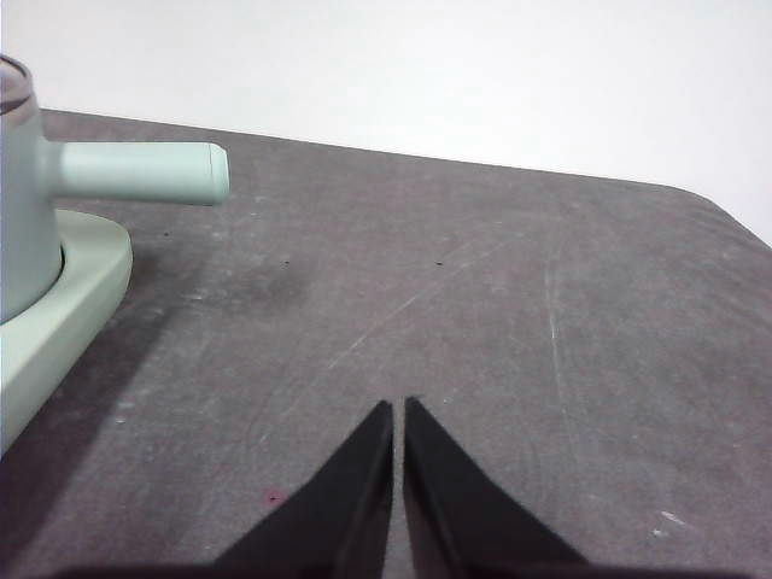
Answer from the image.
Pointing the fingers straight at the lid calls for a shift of 17.4 cm to the left and 7.2 cm up.
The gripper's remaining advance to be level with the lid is 16.2 cm.
